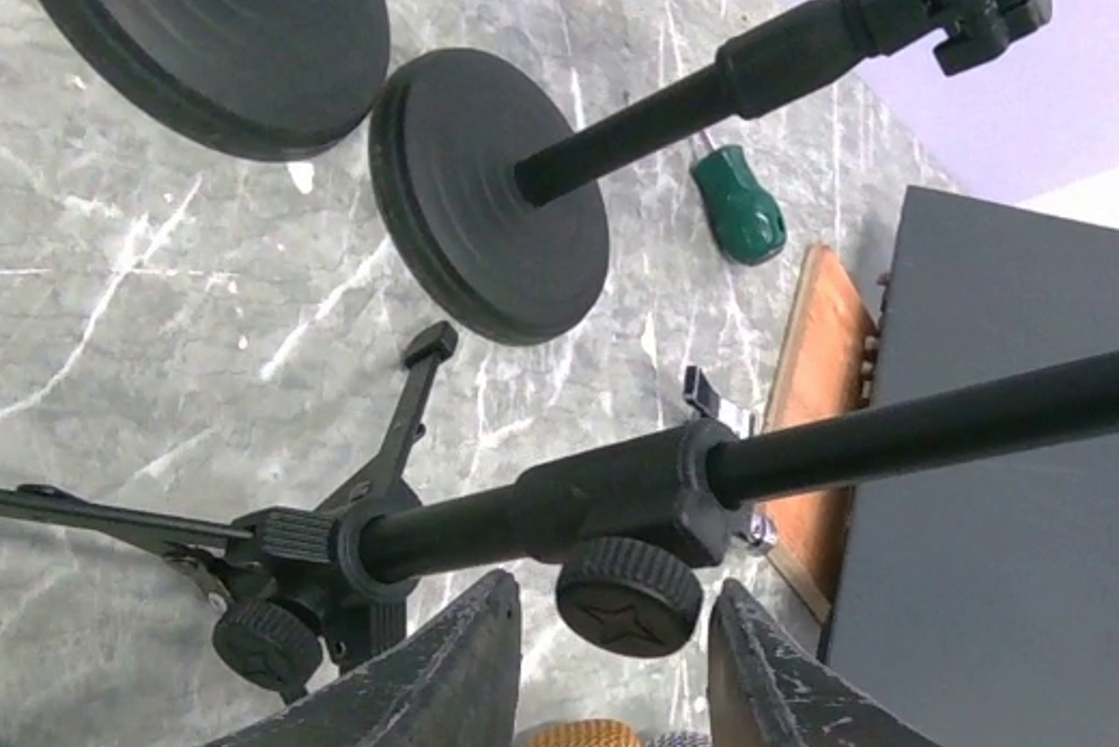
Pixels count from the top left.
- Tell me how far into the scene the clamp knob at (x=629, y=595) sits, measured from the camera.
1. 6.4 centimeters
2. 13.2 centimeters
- 2. 13.2 centimeters
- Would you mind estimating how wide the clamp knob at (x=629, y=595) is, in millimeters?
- 21 millimeters
